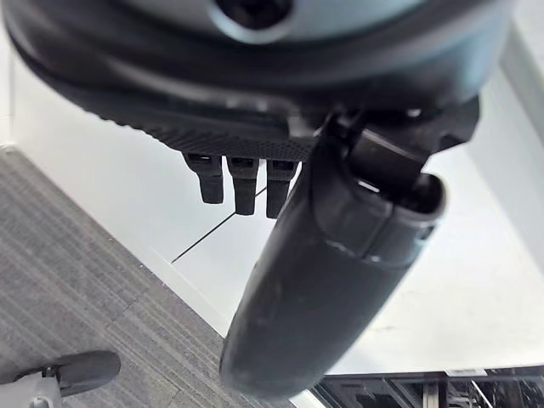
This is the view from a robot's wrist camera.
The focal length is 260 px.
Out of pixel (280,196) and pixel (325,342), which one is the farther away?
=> pixel (280,196)
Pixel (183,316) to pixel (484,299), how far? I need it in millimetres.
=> 676 mm
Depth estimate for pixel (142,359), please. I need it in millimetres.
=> 614 mm
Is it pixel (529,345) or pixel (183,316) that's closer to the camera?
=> pixel (529,345)
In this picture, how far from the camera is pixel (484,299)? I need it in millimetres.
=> 314 mm
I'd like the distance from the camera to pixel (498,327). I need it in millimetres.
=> 329 mm
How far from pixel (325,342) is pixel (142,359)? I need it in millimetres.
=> 716 mm
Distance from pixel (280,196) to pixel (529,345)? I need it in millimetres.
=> 406 mm
